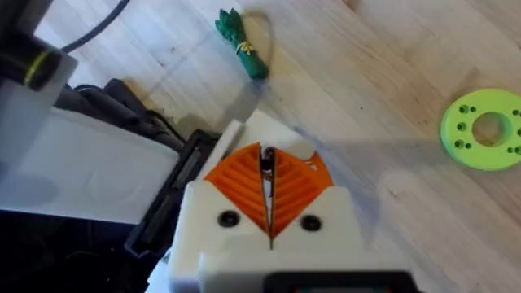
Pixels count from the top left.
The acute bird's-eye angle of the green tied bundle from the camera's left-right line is 62 deg.
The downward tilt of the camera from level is 77 deg.
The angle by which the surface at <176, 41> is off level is 0 deg.
